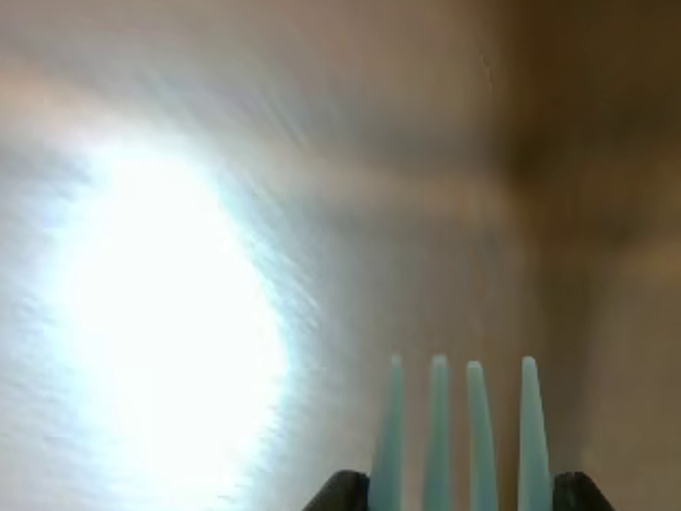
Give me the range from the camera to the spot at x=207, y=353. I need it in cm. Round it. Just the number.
16
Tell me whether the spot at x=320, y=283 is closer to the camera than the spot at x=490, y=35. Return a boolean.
false
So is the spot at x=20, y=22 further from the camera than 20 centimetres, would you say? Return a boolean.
false
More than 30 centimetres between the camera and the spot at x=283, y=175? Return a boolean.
false
